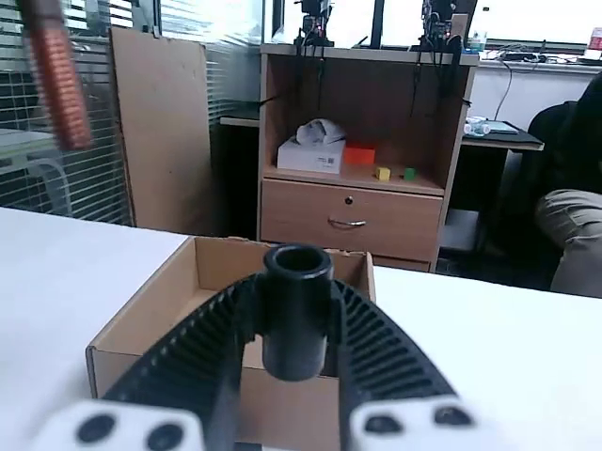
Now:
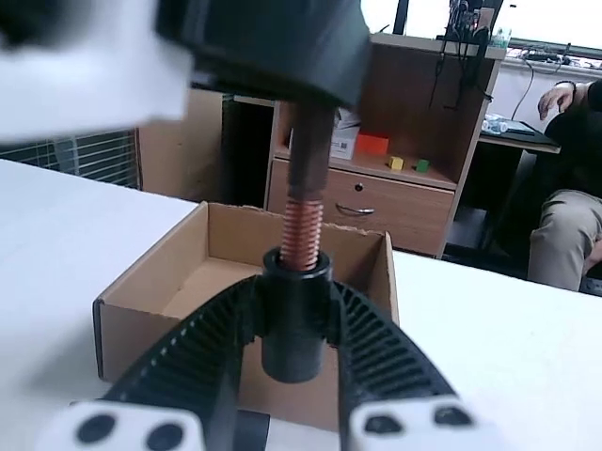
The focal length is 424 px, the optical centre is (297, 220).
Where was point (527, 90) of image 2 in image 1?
[507, 90]
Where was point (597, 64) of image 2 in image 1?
[573, 59]
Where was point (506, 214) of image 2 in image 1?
[498, 213]
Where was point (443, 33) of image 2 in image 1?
[418, 43]
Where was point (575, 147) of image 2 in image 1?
[559, 142]
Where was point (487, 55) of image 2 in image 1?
[462, 63]
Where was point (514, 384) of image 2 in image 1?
[499, 391]
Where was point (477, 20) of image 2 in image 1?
[449, 29]
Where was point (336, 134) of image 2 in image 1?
[322, 150]
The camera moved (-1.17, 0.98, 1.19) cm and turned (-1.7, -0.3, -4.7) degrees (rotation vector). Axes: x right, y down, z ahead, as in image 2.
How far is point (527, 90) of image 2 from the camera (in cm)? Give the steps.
In image 1: (507, 90)
Lens distortion: small
With the camera's turn undone = (507, 90) rotated by (1.7, 0.3, 4.7) degrees = (522, 94)
Shift in x = 522 - 527 = -5 px, too small to triangulate
Depth ≈ 156.8 cm
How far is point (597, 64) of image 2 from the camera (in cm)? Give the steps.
In image 1: (573, 59)
Lens distortion: small
With the camera's turn undone = (573, 59) rotated by (1.7, 0.3, 4.7) degrees = (592, 68)
Shift in x = 592 - 597 = -5 px, too small to triangulate
Depth ≈ 154.0 cm
